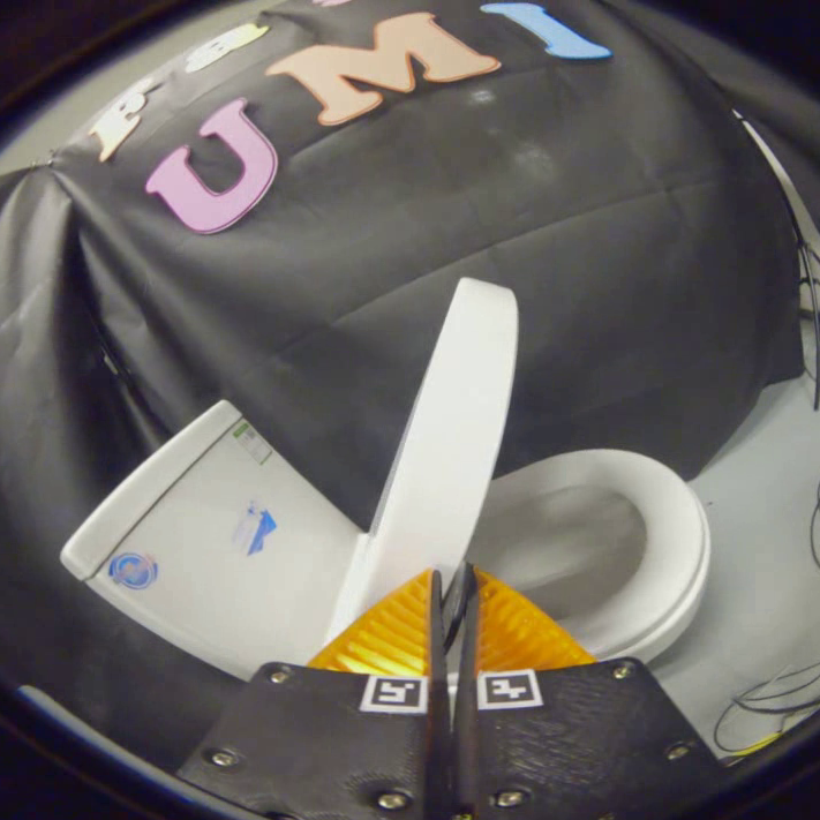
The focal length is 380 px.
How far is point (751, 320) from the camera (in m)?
0.54
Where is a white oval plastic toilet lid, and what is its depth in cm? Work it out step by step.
Location: (444, 463)
Edges: (396, 456), (486, 491)
Size in pixels = √((486 - 396)² + (491 - 456)²) = 97 px
Physical size ≈ 3.6 cm
Depth = focal length × physical size / size in pixels = 380 × 3.6 / 97 = 14.1 cm
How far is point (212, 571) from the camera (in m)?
0.32
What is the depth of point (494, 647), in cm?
8.7
